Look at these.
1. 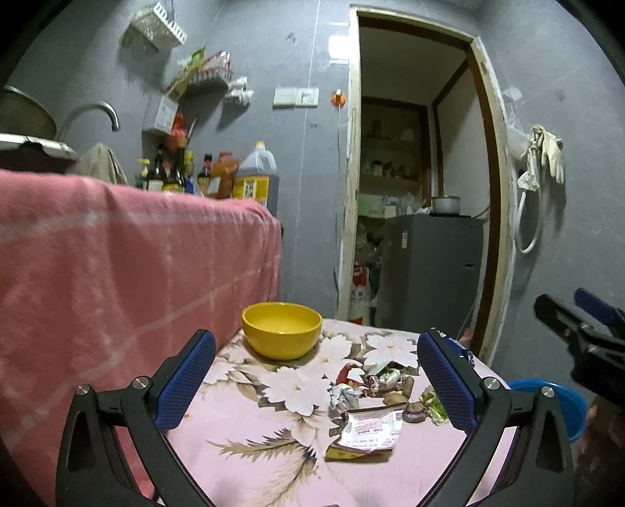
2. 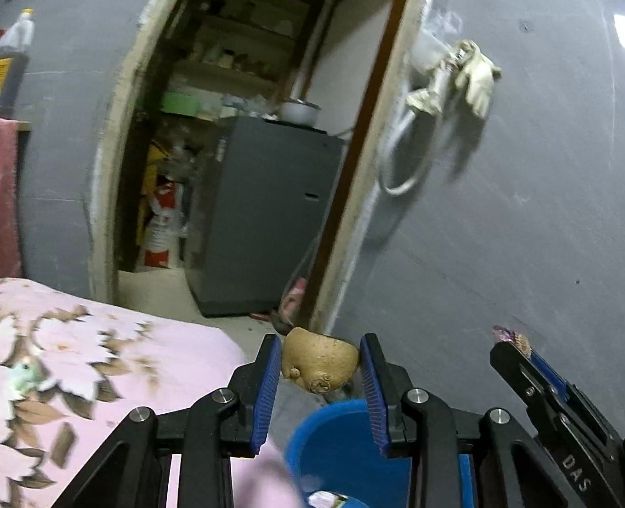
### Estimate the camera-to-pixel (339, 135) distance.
123.9 cm

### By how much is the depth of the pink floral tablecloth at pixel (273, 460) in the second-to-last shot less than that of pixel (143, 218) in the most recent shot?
118.1 cm

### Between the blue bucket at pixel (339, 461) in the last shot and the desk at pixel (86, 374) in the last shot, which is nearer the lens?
The desk

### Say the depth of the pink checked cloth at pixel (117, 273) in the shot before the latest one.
14.2 cm

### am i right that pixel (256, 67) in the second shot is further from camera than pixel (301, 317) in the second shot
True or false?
True

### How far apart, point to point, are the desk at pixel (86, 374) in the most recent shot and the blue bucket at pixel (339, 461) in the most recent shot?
44.0 cm

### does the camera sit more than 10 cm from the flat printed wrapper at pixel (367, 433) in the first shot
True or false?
True

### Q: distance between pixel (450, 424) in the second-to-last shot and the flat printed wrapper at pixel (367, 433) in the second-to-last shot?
12.2 cm

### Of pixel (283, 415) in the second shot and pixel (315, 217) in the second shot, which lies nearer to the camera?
Pixel (283, 415) in the second shot

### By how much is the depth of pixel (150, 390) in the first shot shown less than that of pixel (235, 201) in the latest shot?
96.0 cm

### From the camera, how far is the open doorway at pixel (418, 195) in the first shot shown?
202.0 cm

